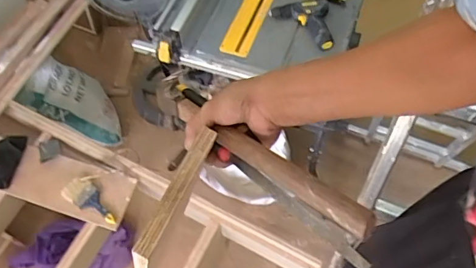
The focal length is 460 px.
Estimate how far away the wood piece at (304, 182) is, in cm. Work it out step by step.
Edge pixels: (214, 128), (372, 229)
Actual size ≈ 19.0 cm
Apparent size = √((372 − 214)² + (229 − 128)²) = 188 px
Depth = focal length × actual size ÷ apparent size = 460 × 19.0 ÷ 188 = 46.5 cm
